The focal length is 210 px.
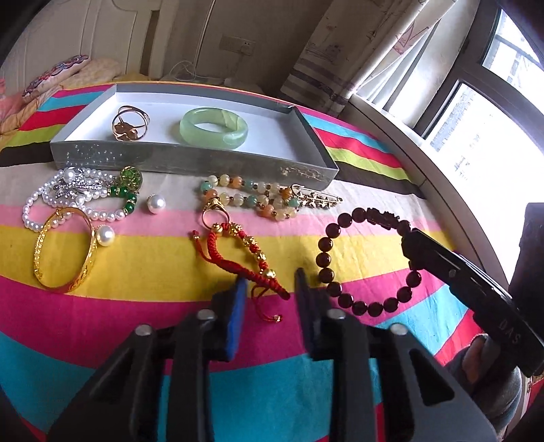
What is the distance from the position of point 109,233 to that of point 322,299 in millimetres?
130

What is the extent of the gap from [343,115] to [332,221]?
0.607 metres

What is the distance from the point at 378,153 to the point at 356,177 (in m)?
0.193

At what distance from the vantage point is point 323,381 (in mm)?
102

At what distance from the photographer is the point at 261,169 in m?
0.180

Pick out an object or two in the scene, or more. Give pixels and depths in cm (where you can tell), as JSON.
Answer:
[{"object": "tray", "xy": [190, 160], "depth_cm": 15.7}, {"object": "cord bracelet", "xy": [243, 253]}, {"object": "pale green bangle", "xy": [213, 128]}, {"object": "bead bracelet", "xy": [366, 262]}, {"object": "bedspread", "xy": [143, 258], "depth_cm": 11.4}]

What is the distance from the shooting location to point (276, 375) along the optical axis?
9.8 cm

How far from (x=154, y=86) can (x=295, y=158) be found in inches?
9.12

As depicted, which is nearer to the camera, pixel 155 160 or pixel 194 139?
pixel 155 160

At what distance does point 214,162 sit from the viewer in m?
0.163

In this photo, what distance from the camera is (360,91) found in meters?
0.575

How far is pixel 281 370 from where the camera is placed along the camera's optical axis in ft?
0.330

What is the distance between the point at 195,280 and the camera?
0.390ft

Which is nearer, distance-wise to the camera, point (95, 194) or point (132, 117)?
point (95, 194)

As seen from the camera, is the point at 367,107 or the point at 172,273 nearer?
the point at 172,273

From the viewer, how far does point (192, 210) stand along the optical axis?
0.150 m

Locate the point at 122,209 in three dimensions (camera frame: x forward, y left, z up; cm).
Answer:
(12.3, 10.7, 1.0)

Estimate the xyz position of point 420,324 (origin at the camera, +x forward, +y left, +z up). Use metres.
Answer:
(0.152, -0.149, -0.100)
